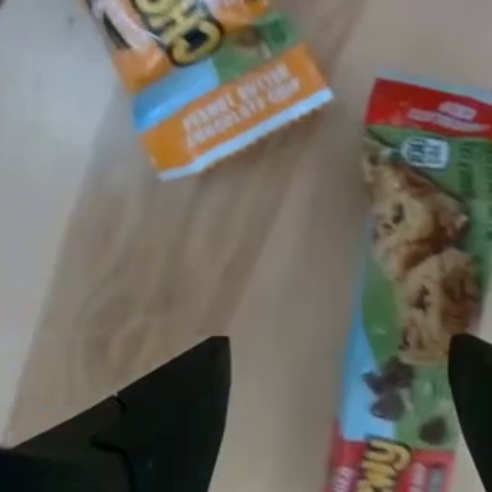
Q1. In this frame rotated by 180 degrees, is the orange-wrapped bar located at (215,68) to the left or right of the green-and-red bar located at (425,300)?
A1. Right.

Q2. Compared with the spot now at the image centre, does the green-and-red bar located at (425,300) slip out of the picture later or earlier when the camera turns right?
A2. Later.

